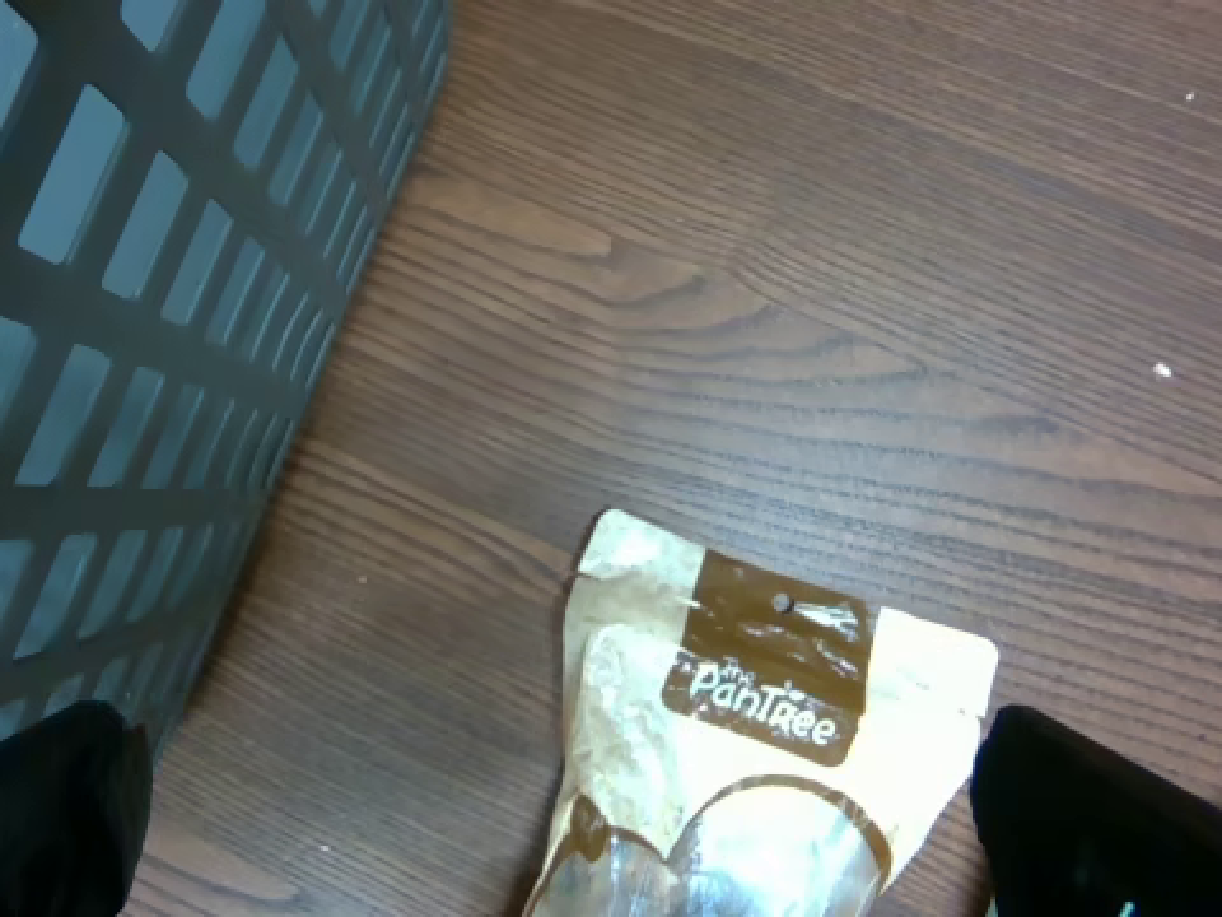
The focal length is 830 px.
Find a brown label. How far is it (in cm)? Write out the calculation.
Location: (770, 673)
Edges: (686, 632), (863, 689)
Apparent span = √((863 − 686)² + (689 − 632)²) = 186 px
True span ≈ 6.9 cm
Depth = focal length × true span ÷ apparent span = 830 × 6.9 ÷ 186 = 30.8 cm
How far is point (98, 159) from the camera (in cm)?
13.3
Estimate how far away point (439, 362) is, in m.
0.332
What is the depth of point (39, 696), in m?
0.186
